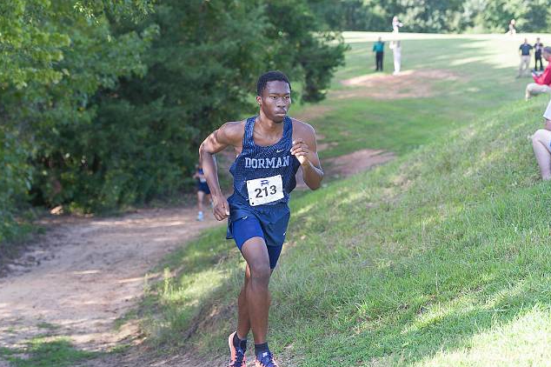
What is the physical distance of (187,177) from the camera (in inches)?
1004

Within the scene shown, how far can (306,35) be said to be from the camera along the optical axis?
30.1m

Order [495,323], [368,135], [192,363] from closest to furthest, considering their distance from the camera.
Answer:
[495,323], [192,363], [368,135]

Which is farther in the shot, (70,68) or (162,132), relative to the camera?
(162,132)

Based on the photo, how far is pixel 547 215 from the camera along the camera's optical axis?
8132mm

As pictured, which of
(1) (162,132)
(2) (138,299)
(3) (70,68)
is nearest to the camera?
(2) (138,299)

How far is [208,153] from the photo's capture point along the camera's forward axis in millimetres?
6911

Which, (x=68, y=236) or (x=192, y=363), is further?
(x=68, y=236)

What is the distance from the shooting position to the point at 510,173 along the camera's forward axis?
10.2 m

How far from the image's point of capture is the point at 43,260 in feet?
56.8

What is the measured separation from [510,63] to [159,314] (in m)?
35.8

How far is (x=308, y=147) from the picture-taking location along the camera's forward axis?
255 inches

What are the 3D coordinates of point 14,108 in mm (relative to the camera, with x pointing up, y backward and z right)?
(1559, -17756, -5415)

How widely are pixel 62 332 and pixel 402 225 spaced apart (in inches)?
200

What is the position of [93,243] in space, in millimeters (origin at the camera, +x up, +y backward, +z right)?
(-1348, -19091, -4062)

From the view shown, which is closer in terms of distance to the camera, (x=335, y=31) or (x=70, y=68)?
(x=70, y=68)

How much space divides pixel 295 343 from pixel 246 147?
2.16m

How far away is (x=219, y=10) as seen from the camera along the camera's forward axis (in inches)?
919

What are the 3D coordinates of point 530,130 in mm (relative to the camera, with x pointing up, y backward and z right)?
(724, -11675, 3512)

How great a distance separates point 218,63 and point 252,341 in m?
15.6

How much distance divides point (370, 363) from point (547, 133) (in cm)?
421

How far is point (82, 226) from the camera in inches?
854

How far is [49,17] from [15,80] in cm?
348
